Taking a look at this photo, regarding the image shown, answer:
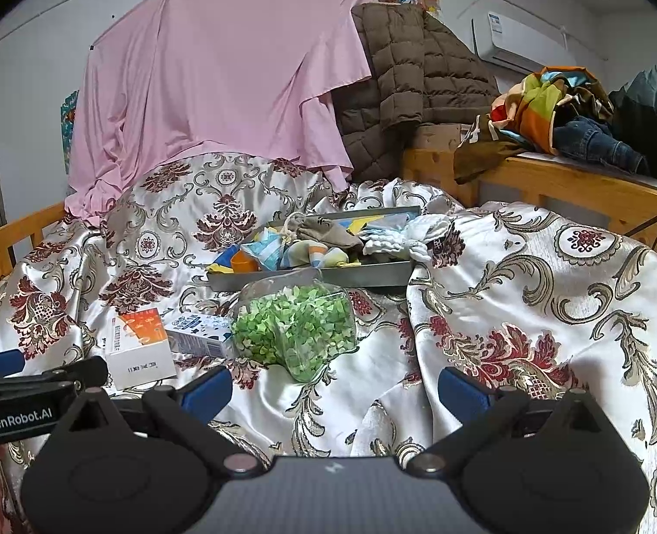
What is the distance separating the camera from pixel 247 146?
3.649 feet

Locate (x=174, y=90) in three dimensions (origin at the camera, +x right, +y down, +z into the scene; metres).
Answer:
(-0.583, -0.679, 0.989)

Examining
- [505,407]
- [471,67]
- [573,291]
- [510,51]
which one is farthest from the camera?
[510,51]

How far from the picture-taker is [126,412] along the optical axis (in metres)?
0.07

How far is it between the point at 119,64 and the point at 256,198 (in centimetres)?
95.9

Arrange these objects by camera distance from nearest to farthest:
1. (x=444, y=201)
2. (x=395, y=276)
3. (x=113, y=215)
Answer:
1. (x=395, y=276)
2. (x=444, y=201)
3. (x=113, y=215)

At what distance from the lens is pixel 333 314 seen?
0.33m

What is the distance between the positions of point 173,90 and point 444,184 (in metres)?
1.02

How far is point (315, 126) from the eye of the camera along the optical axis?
2.956ft

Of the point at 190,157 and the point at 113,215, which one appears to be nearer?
the point at 113,215

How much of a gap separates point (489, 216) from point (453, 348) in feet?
0.79

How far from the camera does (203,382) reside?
0.10m

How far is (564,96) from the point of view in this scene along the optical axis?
402 millimetres

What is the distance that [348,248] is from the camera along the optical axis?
454mm

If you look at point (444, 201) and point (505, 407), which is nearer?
point (505, 407)

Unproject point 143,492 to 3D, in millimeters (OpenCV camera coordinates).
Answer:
(-32, 38, 38)

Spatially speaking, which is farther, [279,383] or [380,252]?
[380,252]

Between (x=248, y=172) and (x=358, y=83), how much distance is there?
1.403ft

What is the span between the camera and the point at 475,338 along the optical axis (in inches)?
11.56

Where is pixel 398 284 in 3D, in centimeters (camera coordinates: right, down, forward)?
(9.3, 2.2, 42.3)

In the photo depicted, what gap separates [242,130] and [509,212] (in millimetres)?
1016

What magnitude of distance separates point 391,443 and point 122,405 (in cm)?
17.8

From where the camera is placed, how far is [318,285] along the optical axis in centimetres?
38.1
